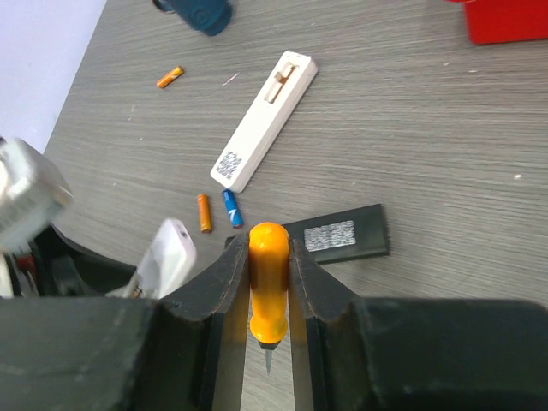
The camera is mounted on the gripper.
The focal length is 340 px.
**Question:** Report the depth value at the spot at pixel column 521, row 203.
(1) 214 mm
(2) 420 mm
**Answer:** 1

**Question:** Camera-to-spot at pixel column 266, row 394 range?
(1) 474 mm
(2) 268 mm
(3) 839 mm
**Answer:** 2

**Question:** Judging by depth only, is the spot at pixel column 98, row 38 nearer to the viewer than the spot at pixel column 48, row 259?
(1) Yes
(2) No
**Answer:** 2

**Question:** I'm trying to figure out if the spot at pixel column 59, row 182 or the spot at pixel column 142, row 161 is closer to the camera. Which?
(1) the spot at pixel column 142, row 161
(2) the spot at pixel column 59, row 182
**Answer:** 2

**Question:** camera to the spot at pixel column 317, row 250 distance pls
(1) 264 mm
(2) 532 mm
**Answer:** 1

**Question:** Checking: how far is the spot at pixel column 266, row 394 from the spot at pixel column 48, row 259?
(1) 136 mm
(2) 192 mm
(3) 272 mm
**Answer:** 2

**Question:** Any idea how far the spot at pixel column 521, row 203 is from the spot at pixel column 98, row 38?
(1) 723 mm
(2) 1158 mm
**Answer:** 1

